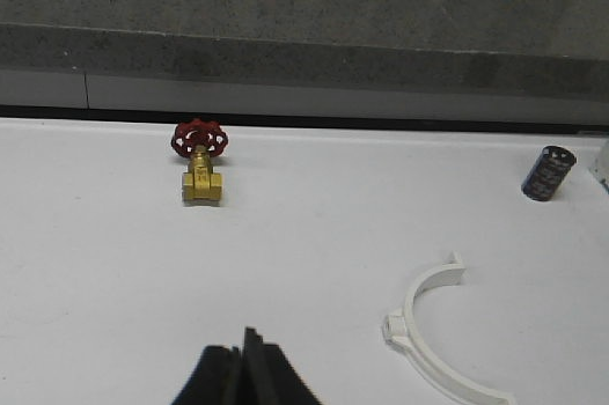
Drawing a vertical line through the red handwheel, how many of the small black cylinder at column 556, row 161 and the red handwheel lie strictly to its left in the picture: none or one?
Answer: none
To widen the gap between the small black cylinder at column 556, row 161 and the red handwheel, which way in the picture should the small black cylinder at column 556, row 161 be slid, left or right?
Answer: right
